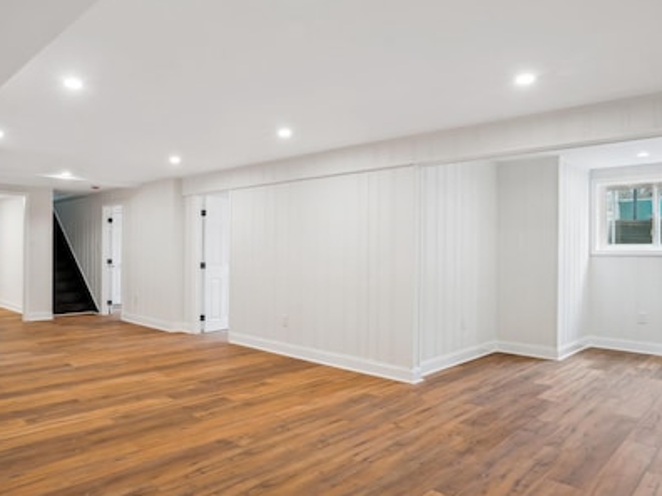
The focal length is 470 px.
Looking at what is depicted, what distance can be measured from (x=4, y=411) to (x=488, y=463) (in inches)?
145

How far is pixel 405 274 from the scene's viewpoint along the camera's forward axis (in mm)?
4992

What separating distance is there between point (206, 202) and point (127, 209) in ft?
6.56

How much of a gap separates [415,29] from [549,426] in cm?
309

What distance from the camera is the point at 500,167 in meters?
6.68

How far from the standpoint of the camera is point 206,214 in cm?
759

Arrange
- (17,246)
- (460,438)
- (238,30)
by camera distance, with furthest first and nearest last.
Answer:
(17,246) > (460,438) > (238,30)

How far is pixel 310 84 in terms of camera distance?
326cm

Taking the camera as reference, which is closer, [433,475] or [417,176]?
[433,475]

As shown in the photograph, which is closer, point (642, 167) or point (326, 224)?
point (326, 224)

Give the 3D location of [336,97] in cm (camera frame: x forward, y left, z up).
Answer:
(358, -2, 113)

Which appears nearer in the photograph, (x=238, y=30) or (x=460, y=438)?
(x=238, y=30)

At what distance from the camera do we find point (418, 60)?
2.92 meters

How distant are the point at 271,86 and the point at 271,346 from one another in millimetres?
3845

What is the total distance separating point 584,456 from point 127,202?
313 inches

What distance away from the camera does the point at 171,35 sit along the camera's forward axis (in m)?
2.40

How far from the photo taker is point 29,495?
231cm

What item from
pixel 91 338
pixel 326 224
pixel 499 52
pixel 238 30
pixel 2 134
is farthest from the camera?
pixel 91 338

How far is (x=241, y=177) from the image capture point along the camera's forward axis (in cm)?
657

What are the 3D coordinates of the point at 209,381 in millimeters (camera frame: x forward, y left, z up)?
(4633, 1258, -1371)

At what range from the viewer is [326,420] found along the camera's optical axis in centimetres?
368

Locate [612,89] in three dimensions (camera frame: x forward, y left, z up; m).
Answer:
(3.53, -1.92, 1.10)

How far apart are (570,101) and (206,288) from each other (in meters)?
5.75
